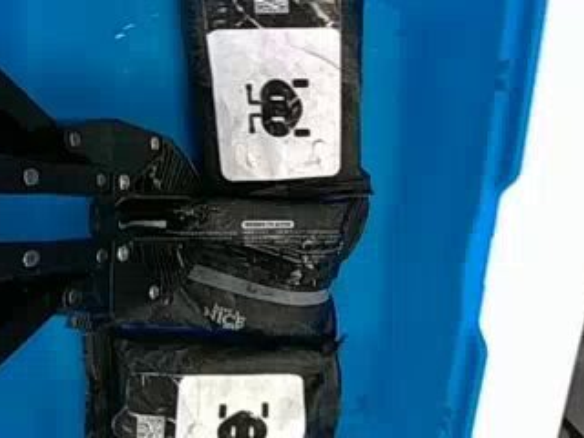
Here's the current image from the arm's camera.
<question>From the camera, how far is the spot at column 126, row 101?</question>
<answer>7.7 inches.</answer>
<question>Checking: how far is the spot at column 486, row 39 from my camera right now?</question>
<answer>6.9 inches.</answer>
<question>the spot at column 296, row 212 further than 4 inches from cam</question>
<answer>Yes.</answer>
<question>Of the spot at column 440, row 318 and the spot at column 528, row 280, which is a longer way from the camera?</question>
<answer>The spot at column 528, row 280.</answer>
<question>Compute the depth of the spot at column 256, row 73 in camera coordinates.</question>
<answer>7.2 inches.</answer>
